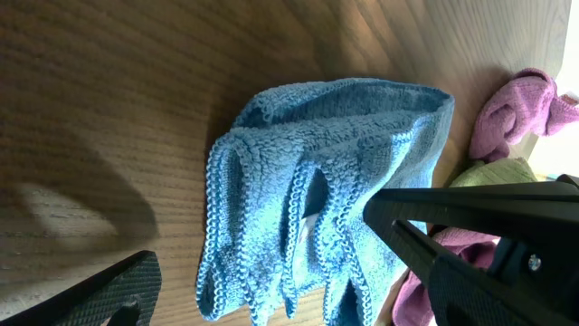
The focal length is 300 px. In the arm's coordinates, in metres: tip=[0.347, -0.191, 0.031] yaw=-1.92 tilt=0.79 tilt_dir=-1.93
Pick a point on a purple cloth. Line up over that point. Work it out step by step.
Purple cloth: at (526, 109)
Spot straight below the gripper: (251, 238)
Error right in the image ≈ 0.376 m
Error up in the image ≈ -0.018 m, ignoring height (the point only appears above the landing spot because of the viewpoint)
Image right, in the arm's axes = (cos(yaw), sin(yaw)) = (cos(-1.92), sin(-1.92)) = (-0.342, -0.940)
Image up, in the arm's axes = (-sin(yaw), cos(yaw)) = (0.940, -0.342)
Move = error right * image right + error up * image up = 0.376 * (-0.342, -0.940) + (-0.018) * (0.940, -0.342) = (-0.146, -0.347) m
Target = tip + move = (0.347, -0.191) + (-0.146, -0.347) = (0.201, -0.538) m
Distance to move = sqrt((-0.146)^2 + (-0.347)^2) = 0.376 m
Lined up already (within 0.02 m)? 0.376 >= 0.02, so no
